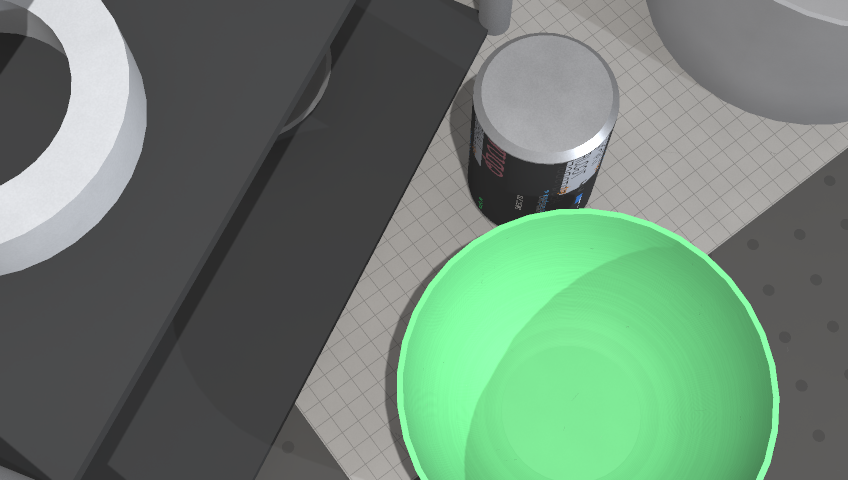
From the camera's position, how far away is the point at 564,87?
0.554 m

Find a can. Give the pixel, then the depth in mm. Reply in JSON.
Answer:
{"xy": [539, 126], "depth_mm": 546}

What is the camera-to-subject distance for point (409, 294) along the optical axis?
0.632m

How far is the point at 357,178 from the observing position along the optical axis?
651 millimetres

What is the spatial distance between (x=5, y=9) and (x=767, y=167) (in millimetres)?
445

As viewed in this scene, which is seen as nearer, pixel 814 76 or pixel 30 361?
pixel 30 361

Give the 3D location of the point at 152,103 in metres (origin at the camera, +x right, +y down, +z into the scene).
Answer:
(-0.097, -0.049, 0.393)

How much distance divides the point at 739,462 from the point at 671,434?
50 mm

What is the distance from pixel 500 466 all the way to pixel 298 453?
0.362 feet

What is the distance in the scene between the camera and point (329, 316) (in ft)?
2.041

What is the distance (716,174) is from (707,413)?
152mm

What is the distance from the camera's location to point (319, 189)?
0.649 metres

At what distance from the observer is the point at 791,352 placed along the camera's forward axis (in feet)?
2.033

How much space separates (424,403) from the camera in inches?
22.44

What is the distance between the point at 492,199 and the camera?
2.009 ft

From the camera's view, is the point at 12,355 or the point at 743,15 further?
the point at 743,15

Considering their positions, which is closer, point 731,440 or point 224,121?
point 224,121

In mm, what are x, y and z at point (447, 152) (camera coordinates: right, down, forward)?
(14, -53, 663)
